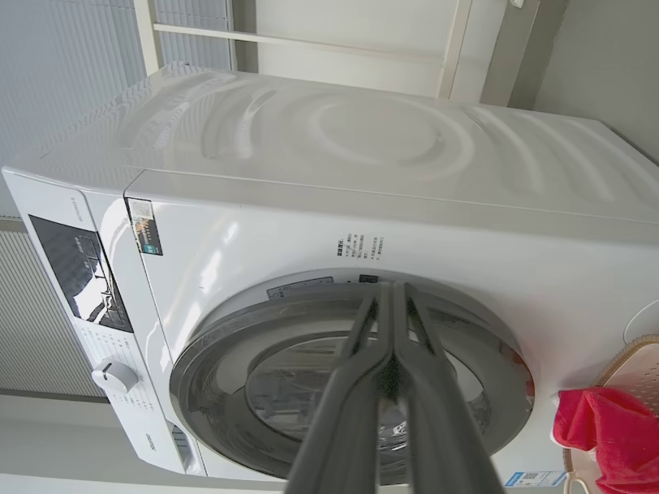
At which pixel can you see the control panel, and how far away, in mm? column 81, row 271, 502 mm
